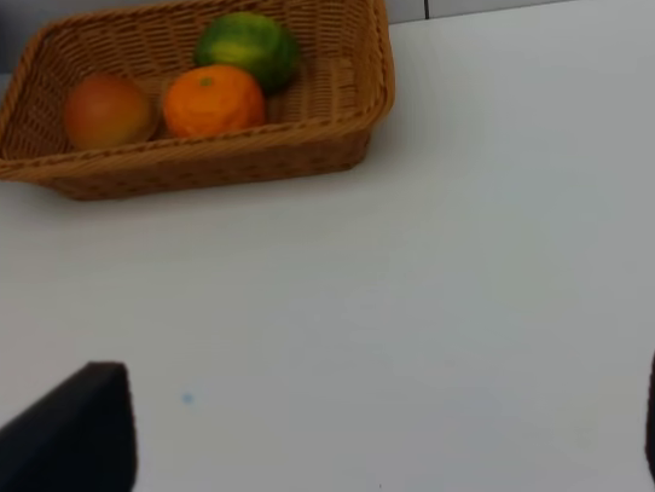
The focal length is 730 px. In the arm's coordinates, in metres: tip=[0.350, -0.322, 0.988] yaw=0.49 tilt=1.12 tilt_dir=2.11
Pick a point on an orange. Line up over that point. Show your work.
Orange: pixel (214, 99)
Spot straight below the gripper: below the image
Error right in the image ≈ -0.132 m
Error up in the image ≈ 0.346 m
Image right, in the arm's axes = (cos(yaw), sin(yaw)) = (cos(0.49), sin(0.49)) = (0.882, 0.471)
Image up, in the arm's axes = (-sin(yaw), cos(yaw)) = (-0.471, 0.882)
Move = error right * image right + error up * image up = -0.132 * (0.882, 0.471) + 0.346 * (-0.471, 0.882) = (-0.279, 0.243) m
New position = tip + move = (0.350, -0.322) + (-0.279, 0.243) = (0.071, -0.079) m
Distance to move = sqrt((-0.279)^2 + 0.243^2) = 0.370 m
Lined up to begin with (within 0.02 m)? 0.370 >= 0.02, so no
